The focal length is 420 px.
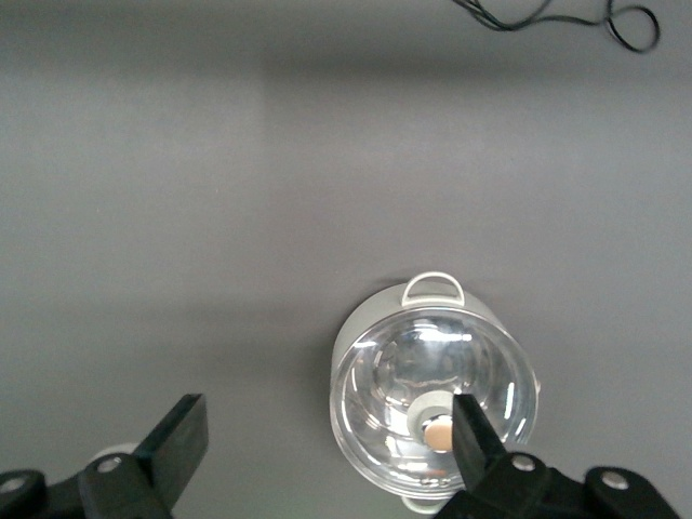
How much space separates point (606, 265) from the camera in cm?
58.5

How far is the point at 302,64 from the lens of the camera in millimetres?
547

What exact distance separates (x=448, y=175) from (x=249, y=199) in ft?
0.90

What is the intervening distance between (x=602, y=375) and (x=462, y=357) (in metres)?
0.23

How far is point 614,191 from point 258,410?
59.7 centimetres

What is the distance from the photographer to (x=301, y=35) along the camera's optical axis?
54.1cm

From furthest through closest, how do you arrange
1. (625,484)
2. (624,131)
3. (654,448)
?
(654,448) → (624,131) → (625,484)

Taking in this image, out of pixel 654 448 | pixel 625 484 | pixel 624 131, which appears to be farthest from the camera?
pixel 654 448

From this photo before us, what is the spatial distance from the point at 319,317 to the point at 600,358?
1.366 feet

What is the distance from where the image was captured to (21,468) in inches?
25.64

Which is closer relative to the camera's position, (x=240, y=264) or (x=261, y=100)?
(x=261, y=100)

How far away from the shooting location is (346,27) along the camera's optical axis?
1.767 ft

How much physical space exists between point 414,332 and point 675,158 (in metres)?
0.42

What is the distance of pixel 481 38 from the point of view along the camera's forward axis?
1.768 ft

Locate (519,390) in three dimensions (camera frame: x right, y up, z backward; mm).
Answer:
(209, -159, -511)

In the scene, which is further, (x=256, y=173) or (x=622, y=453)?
(x=622, y=453)

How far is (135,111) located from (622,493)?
63.4 centimetres

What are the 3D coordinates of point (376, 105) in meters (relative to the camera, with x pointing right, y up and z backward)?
(0.037, 0.207, -0.554)

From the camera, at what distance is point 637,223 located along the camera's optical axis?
0.57 meters

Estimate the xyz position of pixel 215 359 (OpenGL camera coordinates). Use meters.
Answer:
(-0.197, -0.145, -0.617)

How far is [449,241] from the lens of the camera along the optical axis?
22.96 inches

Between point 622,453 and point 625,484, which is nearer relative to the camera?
point 625,484

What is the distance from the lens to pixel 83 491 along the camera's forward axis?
0.316 ft
